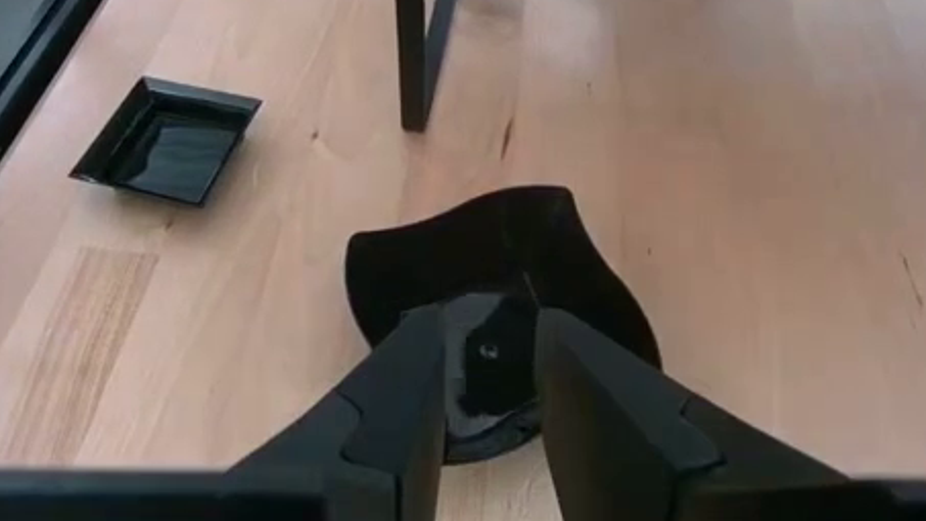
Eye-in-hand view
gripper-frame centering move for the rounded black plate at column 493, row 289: right 11 mm and down 39 mm
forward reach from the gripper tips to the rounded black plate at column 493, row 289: 110 mm
